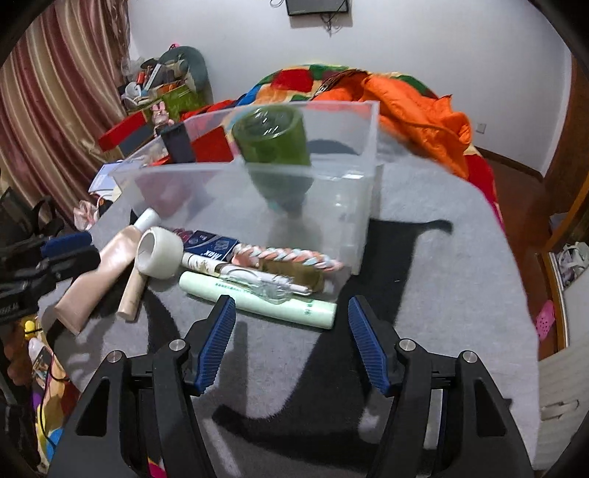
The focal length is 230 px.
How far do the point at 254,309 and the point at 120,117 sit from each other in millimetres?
2125

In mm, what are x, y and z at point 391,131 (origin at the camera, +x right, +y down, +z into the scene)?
(184, -205, 345)

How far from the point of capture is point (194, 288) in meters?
0.143

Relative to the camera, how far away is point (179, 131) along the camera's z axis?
175 millimetres

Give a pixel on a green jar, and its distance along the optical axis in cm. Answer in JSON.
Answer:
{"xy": [272, 138], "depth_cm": 10.8}

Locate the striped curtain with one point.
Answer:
(55, 110)

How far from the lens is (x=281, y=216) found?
0.464 ft

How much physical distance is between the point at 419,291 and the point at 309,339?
0.262 feet

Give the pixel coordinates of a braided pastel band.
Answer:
[291, 257]

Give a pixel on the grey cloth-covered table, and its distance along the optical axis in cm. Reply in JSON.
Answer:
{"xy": [460, 257], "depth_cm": 14.2}

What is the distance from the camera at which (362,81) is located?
362mm

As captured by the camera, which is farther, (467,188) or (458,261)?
(467,188)

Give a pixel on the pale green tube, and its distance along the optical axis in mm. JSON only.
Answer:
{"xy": [258, 300], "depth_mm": 130}

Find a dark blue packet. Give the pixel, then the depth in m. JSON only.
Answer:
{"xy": [210, 246], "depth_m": 0.175}

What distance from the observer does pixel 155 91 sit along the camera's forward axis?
1.199m

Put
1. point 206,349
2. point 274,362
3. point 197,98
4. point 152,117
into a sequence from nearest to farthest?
point 206,349, point 274,362, point 152,117, point 197,98

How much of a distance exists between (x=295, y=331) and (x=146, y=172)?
169 mm

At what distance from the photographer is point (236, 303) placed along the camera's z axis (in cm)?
13.4

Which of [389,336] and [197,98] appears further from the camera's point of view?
[197,98]

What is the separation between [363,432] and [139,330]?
0.162 metres

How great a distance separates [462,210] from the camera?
0.568 ft

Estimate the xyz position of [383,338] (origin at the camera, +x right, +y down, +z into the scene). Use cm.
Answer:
(3.6, 3.6, 7.7)

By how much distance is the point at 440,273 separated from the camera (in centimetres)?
13.8
